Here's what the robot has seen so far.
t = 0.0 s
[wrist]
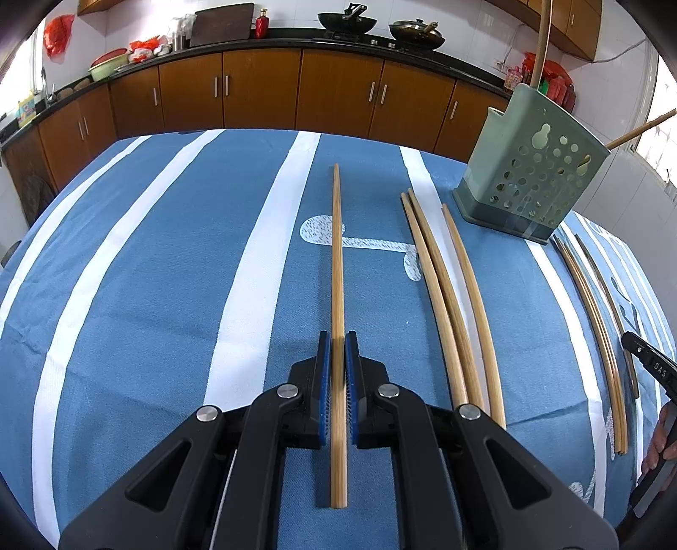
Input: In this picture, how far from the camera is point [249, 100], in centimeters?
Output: I'd say 99.9 cm.
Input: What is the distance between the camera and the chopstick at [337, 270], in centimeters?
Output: About 15.6 cm.
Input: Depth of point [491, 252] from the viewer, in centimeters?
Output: Maybe 19.9 cm.
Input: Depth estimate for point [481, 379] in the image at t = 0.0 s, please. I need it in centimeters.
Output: 12.4 cm, roughly.
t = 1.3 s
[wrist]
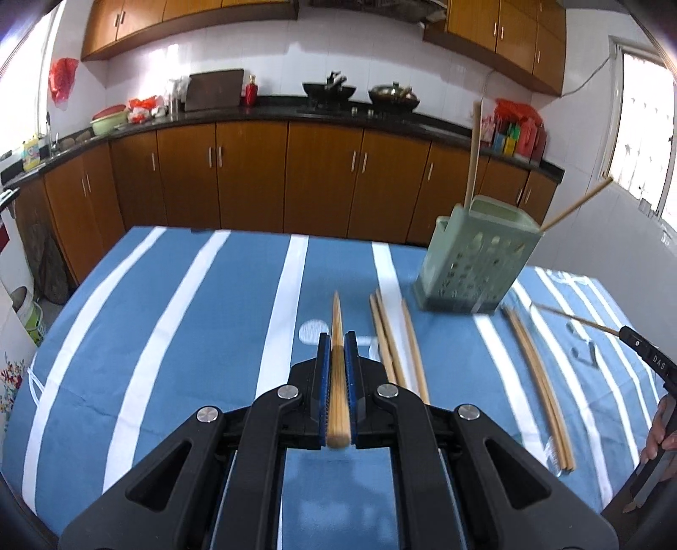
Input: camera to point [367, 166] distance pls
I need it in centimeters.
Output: It's about 127.5 cm away.
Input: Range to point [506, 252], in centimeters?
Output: Maybe 25.7 cm.
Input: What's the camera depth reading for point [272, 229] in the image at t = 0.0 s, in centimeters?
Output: Depth: 17.5 cm.
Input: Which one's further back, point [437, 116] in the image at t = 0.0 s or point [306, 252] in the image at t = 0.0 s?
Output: I think point [437, 116] in the image at t = 0.0 s.
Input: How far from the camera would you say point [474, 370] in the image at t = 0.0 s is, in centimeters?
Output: Roughly 12.5 cm from the viewpoint.
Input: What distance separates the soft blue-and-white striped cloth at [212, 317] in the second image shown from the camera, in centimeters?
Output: The camera is 26.1 cm from the soft blue-and-white striped cloth at [212, 317] in the second image shown.
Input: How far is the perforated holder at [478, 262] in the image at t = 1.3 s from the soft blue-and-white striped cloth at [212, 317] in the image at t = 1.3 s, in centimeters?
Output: Best guess: 30.5 cm.
